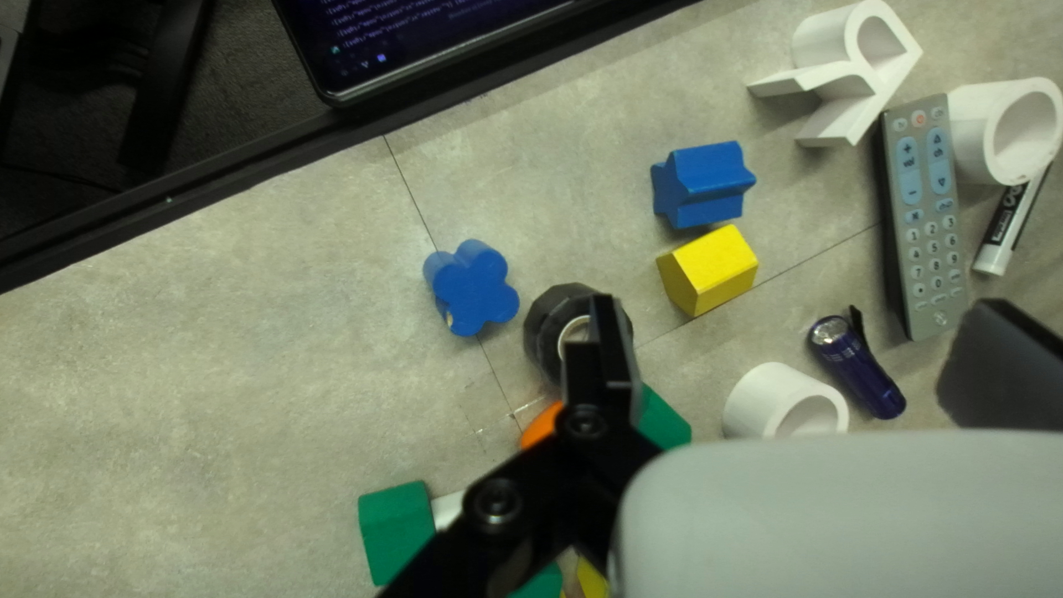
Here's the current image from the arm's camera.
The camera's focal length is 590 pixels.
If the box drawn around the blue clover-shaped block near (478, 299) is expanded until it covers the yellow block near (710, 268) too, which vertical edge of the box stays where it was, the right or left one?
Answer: left
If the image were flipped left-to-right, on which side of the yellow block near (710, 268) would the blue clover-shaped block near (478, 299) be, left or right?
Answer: right
